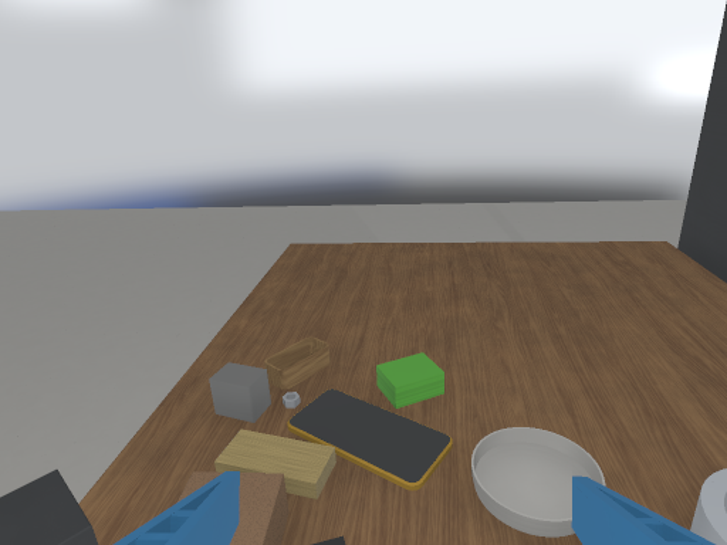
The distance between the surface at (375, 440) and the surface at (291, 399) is 10.8 cm.
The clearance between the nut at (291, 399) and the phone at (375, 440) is 1.4 cm.
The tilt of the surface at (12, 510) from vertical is 90°.
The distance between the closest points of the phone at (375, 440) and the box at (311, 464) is 0.7 cm.
